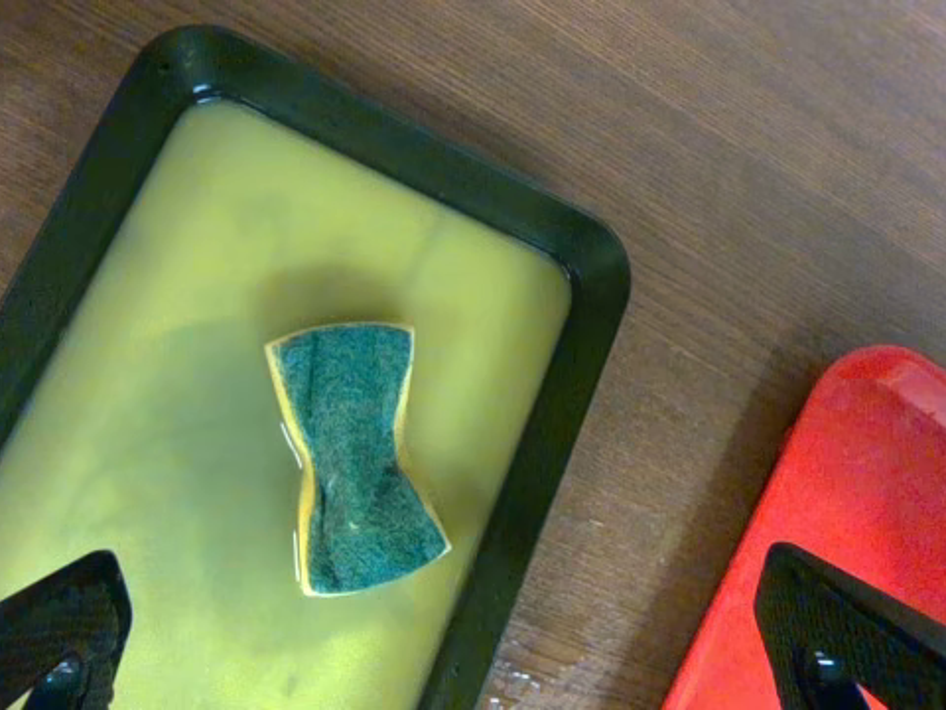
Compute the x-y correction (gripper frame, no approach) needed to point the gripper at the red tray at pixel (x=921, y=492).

0.231 meters to the right, 0.122 meters down

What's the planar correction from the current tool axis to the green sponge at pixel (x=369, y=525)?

0.026 meters to the left, 0.077 meters down

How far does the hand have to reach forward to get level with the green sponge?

0.102 meters

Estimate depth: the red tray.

0.308 meters

